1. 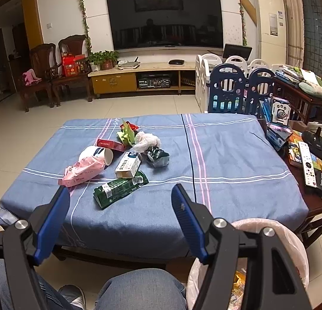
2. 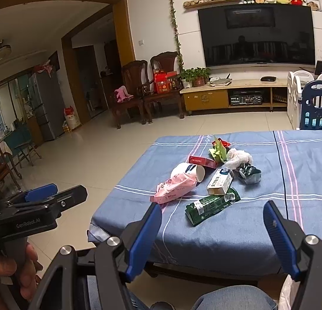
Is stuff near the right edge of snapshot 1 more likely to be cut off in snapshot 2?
Yes.

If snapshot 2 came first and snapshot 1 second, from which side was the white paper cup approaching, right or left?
Right.

